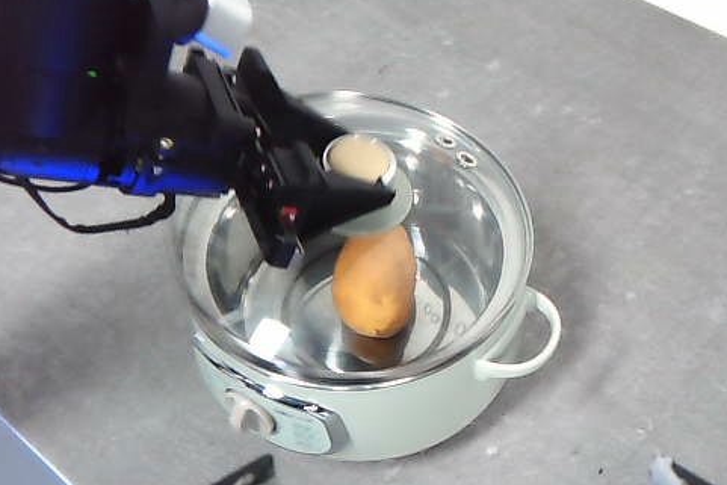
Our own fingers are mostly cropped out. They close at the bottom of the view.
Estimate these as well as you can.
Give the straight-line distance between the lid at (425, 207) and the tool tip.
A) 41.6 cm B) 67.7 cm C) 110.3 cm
A
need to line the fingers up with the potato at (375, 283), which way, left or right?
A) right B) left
B
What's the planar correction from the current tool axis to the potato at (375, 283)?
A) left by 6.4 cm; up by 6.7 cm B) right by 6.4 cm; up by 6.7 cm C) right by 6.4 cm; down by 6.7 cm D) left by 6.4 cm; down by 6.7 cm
D
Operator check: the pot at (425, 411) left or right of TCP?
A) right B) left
B
